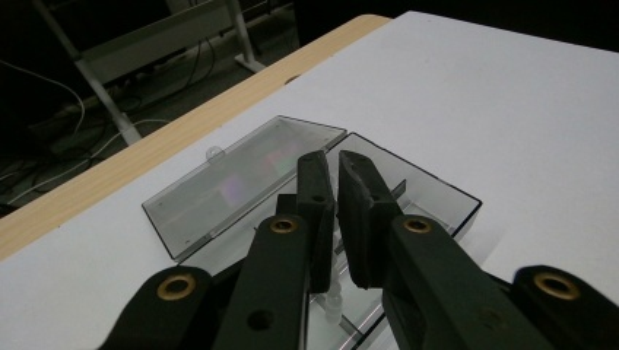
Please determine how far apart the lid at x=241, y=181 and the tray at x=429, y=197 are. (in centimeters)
~18.1 centimeters
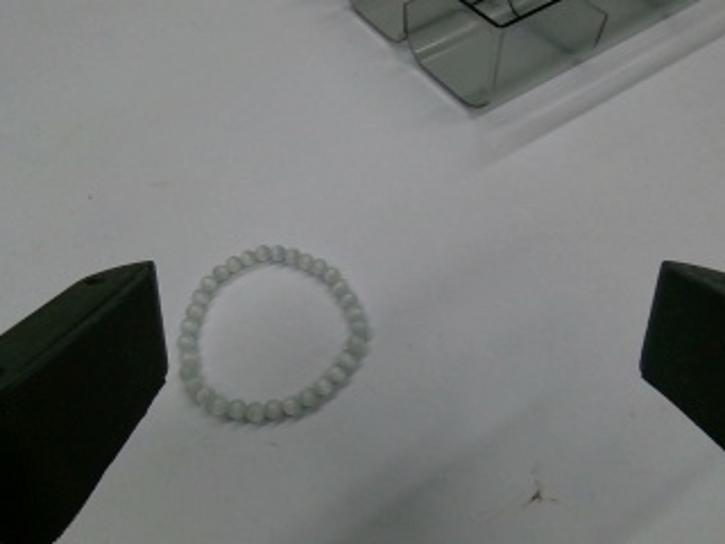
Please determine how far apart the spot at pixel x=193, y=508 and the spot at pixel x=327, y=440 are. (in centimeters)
~4.3 centimeters
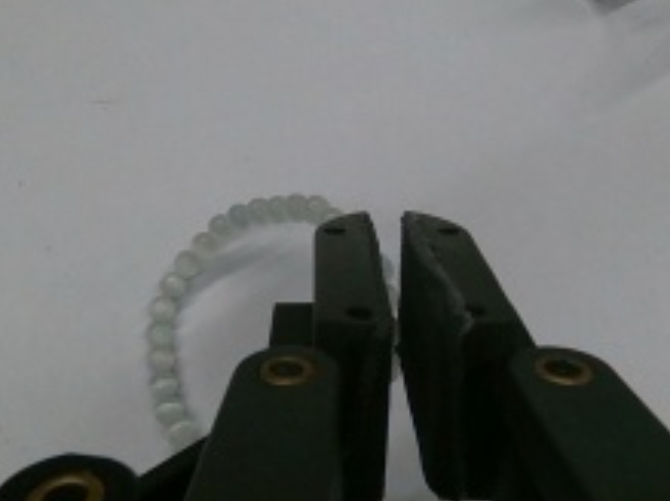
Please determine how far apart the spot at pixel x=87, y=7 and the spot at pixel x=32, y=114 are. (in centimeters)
~4.0 centimeters
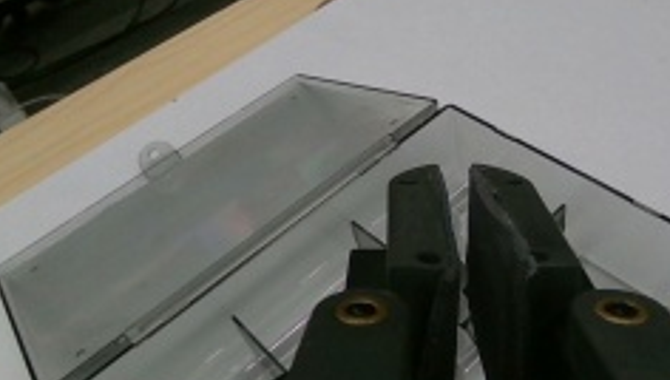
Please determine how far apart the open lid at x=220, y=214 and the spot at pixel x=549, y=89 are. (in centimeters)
~17.8 centimeters
